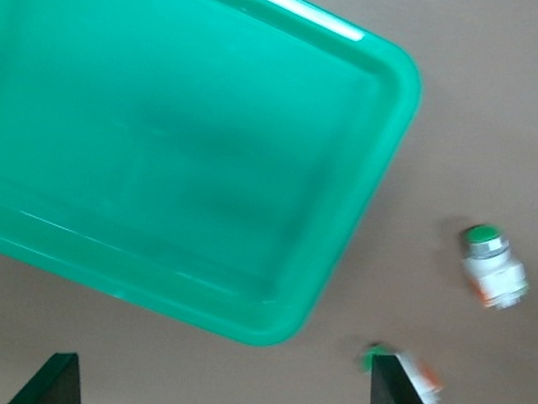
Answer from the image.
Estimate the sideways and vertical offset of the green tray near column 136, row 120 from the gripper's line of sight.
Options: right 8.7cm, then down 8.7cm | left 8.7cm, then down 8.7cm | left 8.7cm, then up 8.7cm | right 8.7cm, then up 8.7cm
left 8.7cm, then up 8.7cm
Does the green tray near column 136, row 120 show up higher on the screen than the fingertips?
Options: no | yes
yes
